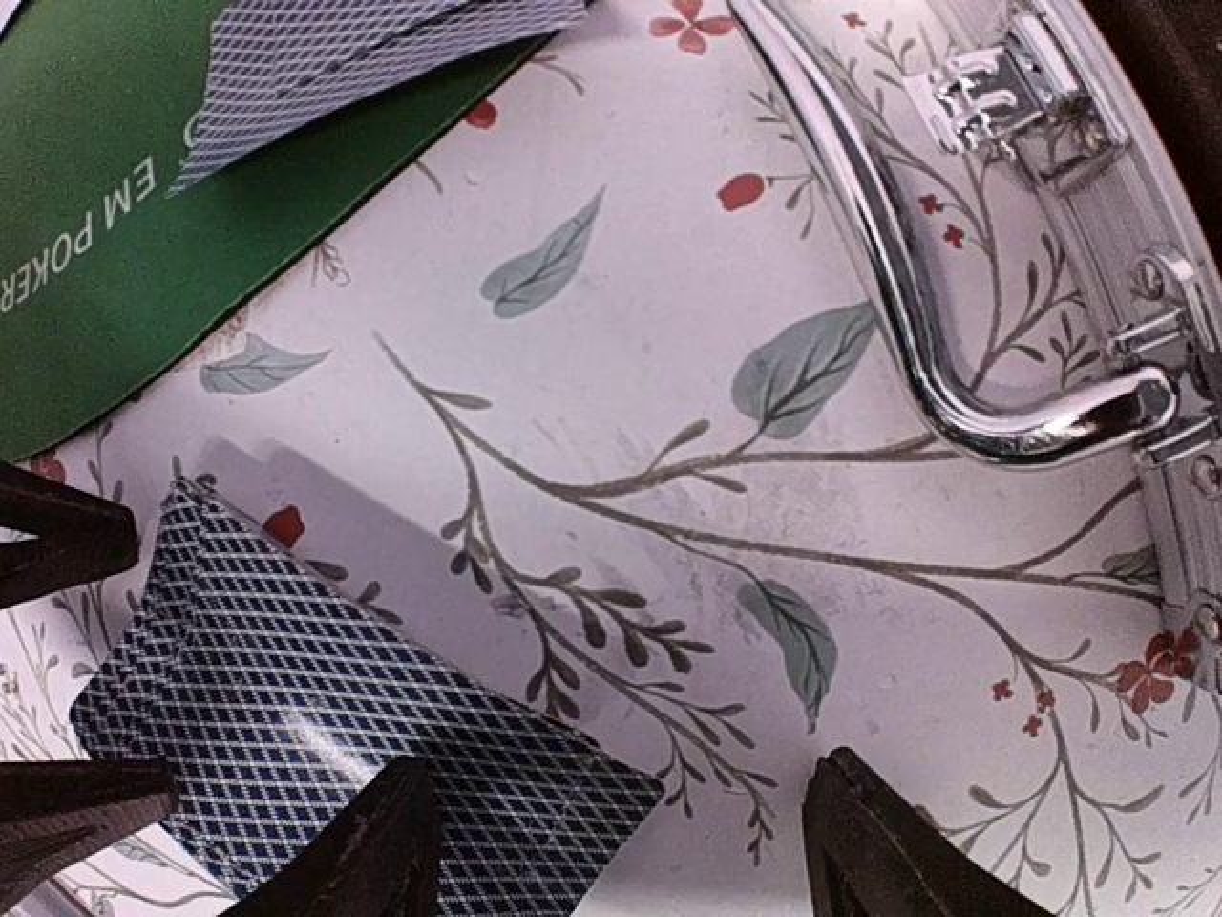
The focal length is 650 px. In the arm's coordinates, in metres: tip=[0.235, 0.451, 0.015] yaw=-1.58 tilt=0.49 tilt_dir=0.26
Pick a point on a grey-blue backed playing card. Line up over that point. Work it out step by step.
Grey-blue backed playing card: at (249, 677)
Spot straight below the gripper: (626, 778)
Error right in the image ~ -0.064 m
Error up in the image ~ 0.015 m
Image right, in the arm's axes = (cos(yaw), sin(yaw)) = (cos(-1.58), sin(-1.58)) = (-0.009, -1.000)
Image up, in the arm's axes = (-sin(yaw), cos(yaw)) = (1.000, -0.009)
Move = error right * image right + error up * image up = -0.064 * (-0.009, -1.000) + 0.015 * (1.000, -0.009) = (0.016, 0.064) m
Target = tip + move = (0.235, 0.451) + (0.016, 0.064) = (0.251, 0.515) m
Distance to move = sqrt(0.016**2 + 0.064**2) = 0.066 m
Lined up before the move (within 0.02 m)? 0.066 >= 0.02, so no
